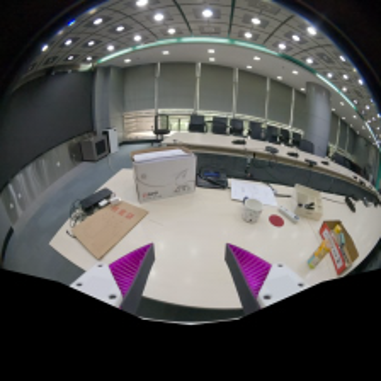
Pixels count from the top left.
Q: How far into the scene is the pale container at (308, 200), counting from the camera?
(A) 70 cm
(B) 12 cm
(C) 21 cm
(D) 38 cm
A: (A)
Q: At what distance from the camera does the point at (148, 218) appear?
(A) 66 cm
(B) 38 cm
(C) 22 cm
A: (A)
Q: Quick one: depth of the small cup at (252, 209)?
(A) 17 cm
(B) 117 cm
(C) 62 cm
(D) 33 cm
A: (C)
Q: Does the point at (220, 310) sit beyond the 50 cm mark from the camera?
(A) Yes
(B) No
A: (B)
